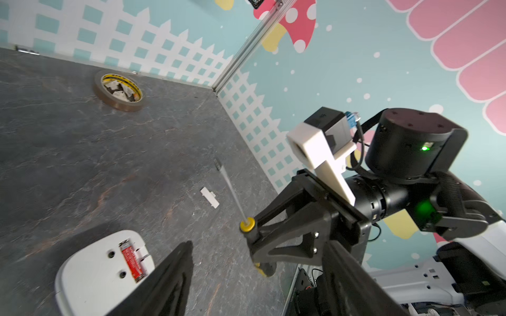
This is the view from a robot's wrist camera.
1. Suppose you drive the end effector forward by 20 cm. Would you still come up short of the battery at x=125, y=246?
No
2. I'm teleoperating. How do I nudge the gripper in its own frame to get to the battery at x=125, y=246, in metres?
Move 0.186 m left, 0.138 m down and 0.107 m forward.
